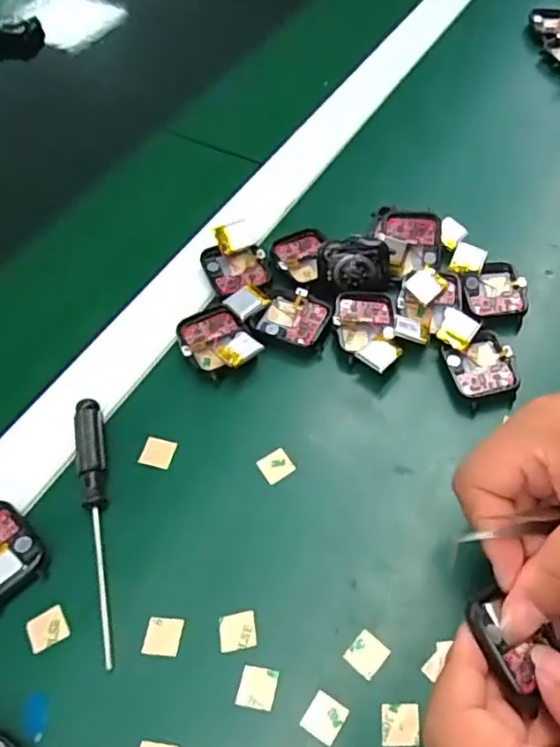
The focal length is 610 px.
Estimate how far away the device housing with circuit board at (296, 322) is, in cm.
36.1
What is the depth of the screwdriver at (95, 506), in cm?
29.3
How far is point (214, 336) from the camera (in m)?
0.342
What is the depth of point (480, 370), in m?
0.342
